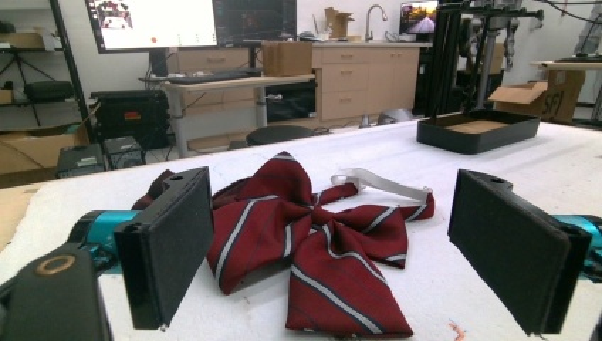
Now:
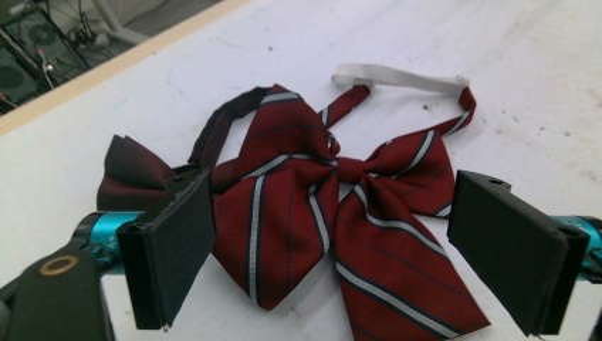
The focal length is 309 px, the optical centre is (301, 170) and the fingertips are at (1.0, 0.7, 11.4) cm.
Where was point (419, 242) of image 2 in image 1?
[365, 269]
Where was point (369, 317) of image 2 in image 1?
[306, 301]
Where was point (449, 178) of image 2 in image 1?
[402, 239]
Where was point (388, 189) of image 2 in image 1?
[350, 234]
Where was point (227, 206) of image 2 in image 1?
[221, 214]
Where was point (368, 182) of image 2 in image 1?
[335, 225]
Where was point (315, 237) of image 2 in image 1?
[281, 244]
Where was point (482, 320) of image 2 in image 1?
[405, 327]
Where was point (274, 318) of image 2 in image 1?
[227, 301]
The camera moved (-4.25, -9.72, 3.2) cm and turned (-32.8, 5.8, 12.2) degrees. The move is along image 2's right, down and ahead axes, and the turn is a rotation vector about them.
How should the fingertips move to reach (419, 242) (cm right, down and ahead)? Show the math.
In image 1: (365, 269)
Lens distortion: small
Without the rotation = (365, 269) rotated by (32.8, -5.8, -12.2) degrees = (332, 76)
Shift in y = 76 − 242 = -166 px
Pixels from centre = 76 − 170 = -94 px
Depth = (focal length × move down − pixels from centre × move ahead) / shift = (309 × (-9.72) − (-94) × 3.2) / (-166) = (-3003.48 − (-300.8)) / (-166) = -2702.68 / (-166) = 16.3 cm
Right of the camera = (x − centre x) × depth / focal length = (419 − 301) × 16.3 / 309 = 6.2 cm
Down from the camera = (y − centre y) × depth / focal length = (242 − 170) × 16.3 / 309 = 3.8 cm
Offset = (right, down, depth) − fingertips = (6.2, 3.8, 16.3) − (1.0, 0.7, 11.4) = (5.2, 3.1, 4.9) cm
Would closing now pinch that exact spot? no
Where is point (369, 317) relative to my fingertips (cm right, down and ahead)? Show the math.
In image 1: (306, 301)
Lens distortion: small
Without the rotation = (306, 301) rotated by (32.8, -5.8, -12.2) degrees = (282, 117)
Shift in y = 117 − 317 = -200 px
Pixels from centre = 117 − 170 = -53 px
Depth = (focal length × move down − pixels from centre × move ahead) / shift = (309 × (-9.72) − (-53) × 3.2) / (-200) = (-3003.48 − (-169.6)) / (-200) = -2833.88 / (-200) = 14.2 cm
Right of the camera = (x − centre x) × depth / focal length = (369 − 301) × 14.2 / 309 = 3.1 cm
Down from the camera = (y − centre y) × depth / focal length = (317 − 170) × 14.2 / 309 = 6.8 cm
Offset = (right, down, depth) − fingertips = (3.1, 6.8, 14.2) − (1.0, 0.7, 11.4) = (2.1, 6.1, 2.8) cm
Would closing now pinch that exact spot? no
